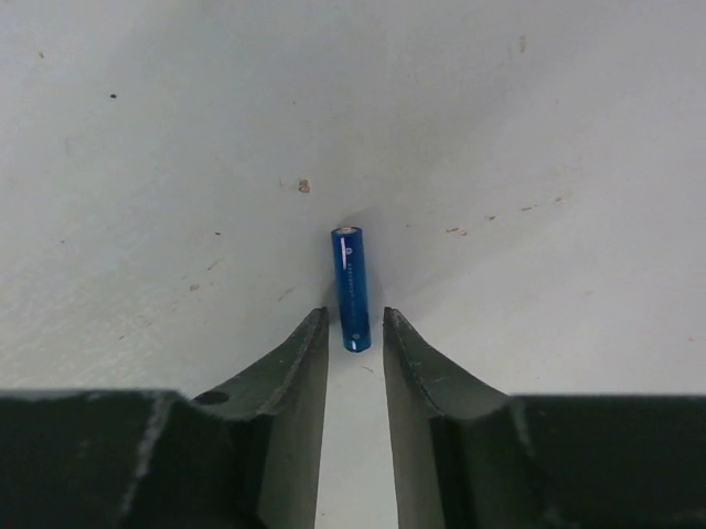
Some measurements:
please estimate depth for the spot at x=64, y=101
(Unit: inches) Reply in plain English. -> The camera sees the spot at x=64, y=101 at a depth of 4 in.
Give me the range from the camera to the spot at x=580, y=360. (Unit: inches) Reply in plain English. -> In this image, the depth of the spot at x=580, y=360 is roughly 8 in.
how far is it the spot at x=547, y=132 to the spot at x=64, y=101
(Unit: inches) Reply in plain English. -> The spot at x=547, y=132 and the spot at x=64, y=101 are 6 in apart.
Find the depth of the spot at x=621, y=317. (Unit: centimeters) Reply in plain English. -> The estimated depth of the spot at x=621, y=317 from the camera is 20 cm.
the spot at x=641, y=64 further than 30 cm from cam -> No.
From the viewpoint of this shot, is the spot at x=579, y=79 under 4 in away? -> No.
